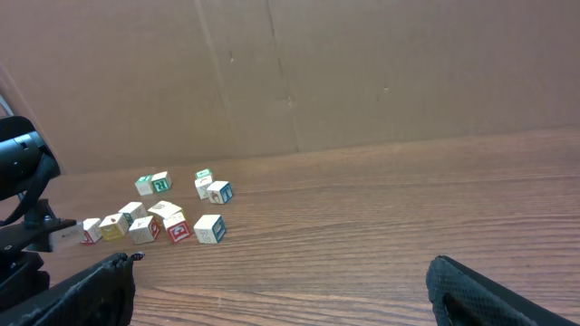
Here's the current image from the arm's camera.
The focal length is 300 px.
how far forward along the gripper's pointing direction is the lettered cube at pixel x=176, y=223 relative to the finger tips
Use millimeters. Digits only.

288

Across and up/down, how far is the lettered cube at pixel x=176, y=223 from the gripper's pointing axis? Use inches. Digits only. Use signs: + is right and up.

(-6.6, -7.7)

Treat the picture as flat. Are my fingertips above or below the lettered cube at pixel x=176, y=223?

below

